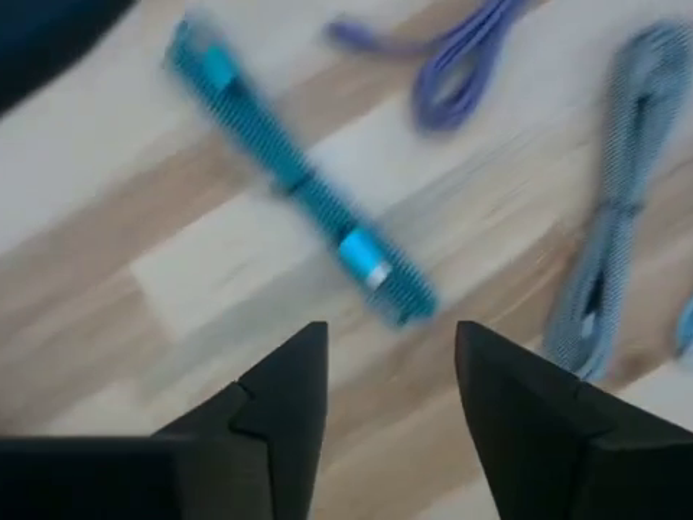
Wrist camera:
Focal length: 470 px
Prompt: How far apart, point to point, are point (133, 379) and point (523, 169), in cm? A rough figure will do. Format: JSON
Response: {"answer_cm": 21}

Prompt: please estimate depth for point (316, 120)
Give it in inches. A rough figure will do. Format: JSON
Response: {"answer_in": 9}

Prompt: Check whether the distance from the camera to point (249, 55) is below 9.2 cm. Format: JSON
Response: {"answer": false}

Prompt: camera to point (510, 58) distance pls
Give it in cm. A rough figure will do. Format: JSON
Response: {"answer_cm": 22}

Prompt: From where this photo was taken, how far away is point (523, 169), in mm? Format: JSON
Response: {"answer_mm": 217}

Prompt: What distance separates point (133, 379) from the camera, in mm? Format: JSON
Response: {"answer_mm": 222}

